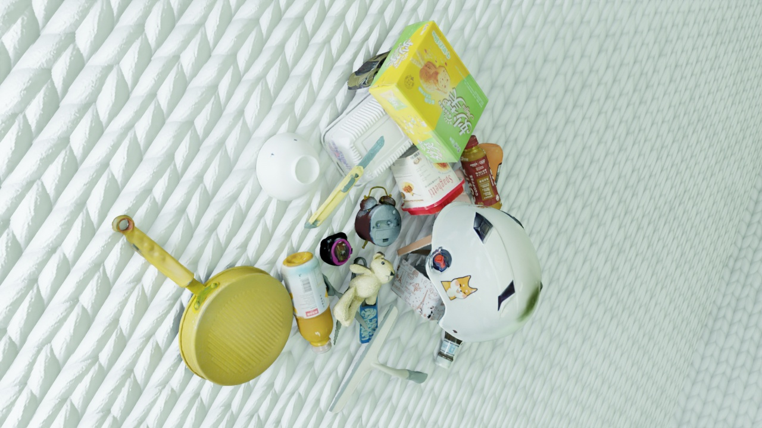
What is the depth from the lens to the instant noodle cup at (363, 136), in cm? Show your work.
Edges: (337, 168), (394, 120)
Actual size across the view ~ 13.7 cm
Size in pixels = sqrt((394 - 337)**2 + (168 - 120)**2) = 75 px
Focal length ~ 550 px
Depth = focal length * actual size / size in pixels = 550 * 13.7 / 75 = 100.5 cm
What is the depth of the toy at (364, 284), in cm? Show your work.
Edges: (383, 254), (336, 320)
Actual size across the view ~ 15.2 cm
Size in pixels = sqrt((383 - 336)**2 + (320 - 254)**2) = 81 px
Depth = focal length * actual size / size in pixels = 550 * 15.2 / 81 = 103.2 cm
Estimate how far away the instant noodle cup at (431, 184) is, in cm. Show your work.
Edges: (399, 157), (444, 206)
Actual size across the view ~ 13.4 cm
Size in pixels = sqrt((444 - 399)**2 + (206 - 157)**2) = 67 px
Depth = focal length * actual size / size in pixels = 550 * 13.4 / 67 = 110.0 cm
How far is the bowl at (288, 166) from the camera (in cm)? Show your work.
Edges: (287, 132), (287, 201)
Actual size across the view ~ 11.6 cm
Size in pixels = 201 - 132 = 69 px
Depth = focal length * actual size / size in pixels = 550 * 11.6 / 69 = 92.5 cm
